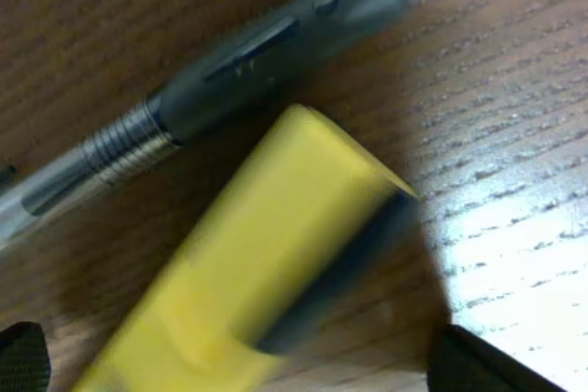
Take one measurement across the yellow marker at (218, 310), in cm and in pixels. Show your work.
Physical span ≈ 2.5 cm
Opposite edges: (165, 268), (280, 358)
Span in the image = √((280 − 165)² + (358 − 268)²) = 146 px
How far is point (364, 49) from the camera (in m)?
0.080
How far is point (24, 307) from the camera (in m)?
0.102
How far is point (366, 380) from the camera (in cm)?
10.0
